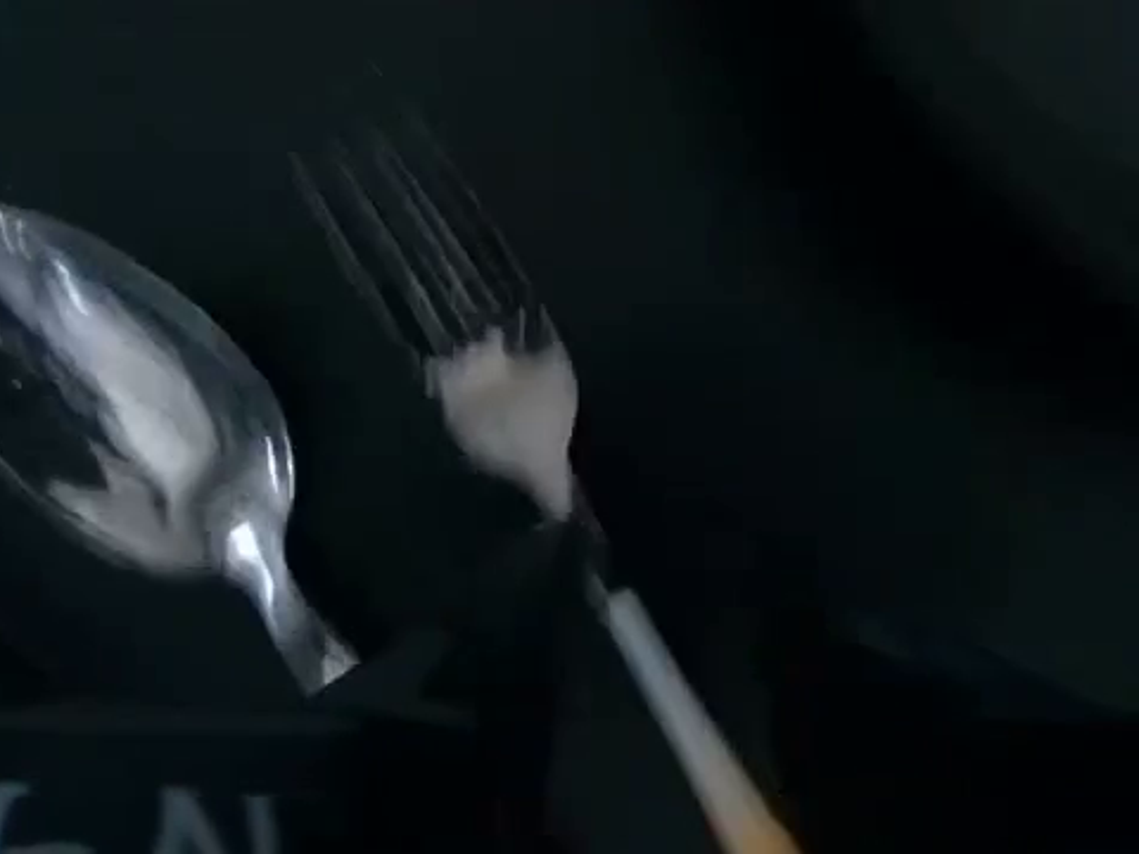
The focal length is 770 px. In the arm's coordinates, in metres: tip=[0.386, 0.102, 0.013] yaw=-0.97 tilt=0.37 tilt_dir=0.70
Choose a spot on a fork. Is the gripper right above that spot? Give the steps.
Fork: at (430, 269)
Spot straight below the gripper: (665, 560)
Gap right in the picture ≈ -0.035 m
Gap up in the picture ≈ 0.045 m
Picture right, in the arm's axes = (cos(yaw), sin(yaw)) = (cos(-0.97), sin(-0.97)) = (0.565, -0.825)
Picture up, in the arm's axes = (-sin(yaw), cos(yaw)) = (0.825, 0.565)
Move = gap right · picture right + gap up · picture up = -0.035 · (0.565, -0.825) + 0.045 · (0.825, 0.565) = (0.017, 0.054) m
New position = tip + move = (0.386, 0.102) + (0.017, 0.054) = (0.403, 0.156) m
Length of the move = √(0.017² + 0.054²) = 0.057 m
Lined up (within 0.02 m)? 0.057 ≥ 0.02, so no
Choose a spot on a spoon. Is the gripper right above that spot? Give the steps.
Spoon: at (107, 394)
Spot straight below the gripper: (665, 560)
Gap right in the picture ≈ -0.083 m
Gap up in the picture ≈ 0.026 m
Picture right, in the arm's axes = (cos(yaw), sin(yaw)) = (cos(-0.97), sin(-0.97)) = (0.565, -0.825)
Picture up, in the arm's axes = (-sin(yaw), cos(yaw)) = (0.825, 0.565)
Move = gap right · picture right + gap up · picture up = -0.083 · (0.565, -0.825) + 0.026 · (0.825, 0.565) = (-0.025, 0.083) m
New position = tip + move = (0.386, 0.102) + (-0.025, 0.083) = (0.361, 0.185) m
Length of the move = √((-0.025)² + 0.083²) = 0.087 m
Lined up (within 0.02 m)? 0.087 ≥ 0.02, so no
